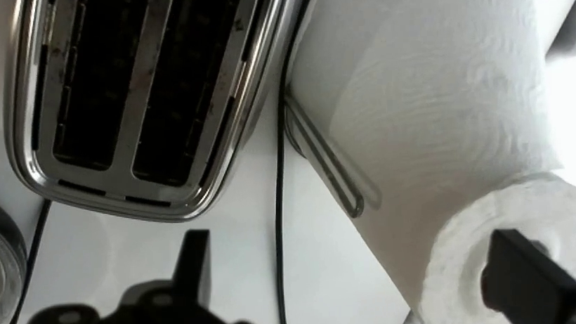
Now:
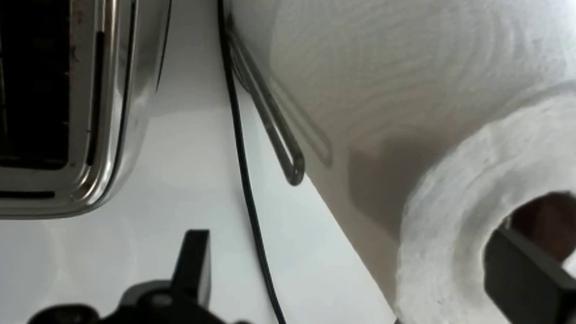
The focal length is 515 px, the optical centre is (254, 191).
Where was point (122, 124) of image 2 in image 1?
[231, 161]
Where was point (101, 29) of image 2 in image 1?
[233, 95]
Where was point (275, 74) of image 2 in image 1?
[335, 138]
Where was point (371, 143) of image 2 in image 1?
[412, 195]
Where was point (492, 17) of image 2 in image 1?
[498, 125]
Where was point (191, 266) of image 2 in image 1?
on the gripper
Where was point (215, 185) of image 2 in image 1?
[252, 218]
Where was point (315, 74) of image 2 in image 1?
[371, 143]
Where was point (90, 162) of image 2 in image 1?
[201, 184]
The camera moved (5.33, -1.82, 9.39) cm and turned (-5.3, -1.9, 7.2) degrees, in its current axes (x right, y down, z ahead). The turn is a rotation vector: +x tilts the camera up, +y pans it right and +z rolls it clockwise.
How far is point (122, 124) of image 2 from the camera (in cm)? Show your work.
In image 1: (231, 161)
Lens distortion: small
With the camera's turn undone = (231, 161) rotated by (5.3, 1.9, -7.2) degrees = (241, 115)
Parallax in x = 241 − 122 = 119 px
Pixels from centre = 241 − 254 = -13 px
Depth = (focal length × move right − pixels from centre × move ahead) / parallax = (515 × 5.33 − (-13) × 9.39) / 119 = (2744.95 − (-122.07)) / 119 = 2867.02 / 119 = 24.1 cm
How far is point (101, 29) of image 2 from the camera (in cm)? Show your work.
In image 1: (233, 95)
Lens distortion: small
With the camera's turn undone = (233, 95) rotated by (5.3, 1.9, -7.2) degrees = (235, 47)
Parallax in x = 235 − 101 = 134 px
Pixels from centre = 235 − 254 = -19 px
Depth = (focal length × move right − pixels from centre × move ahead) / parallax = (515 × 5.33 − (-19) × 9.39) / 134 = (2744.95 − (-178.41)) / 134 = 2923.36 / 134 = 21.8 cm
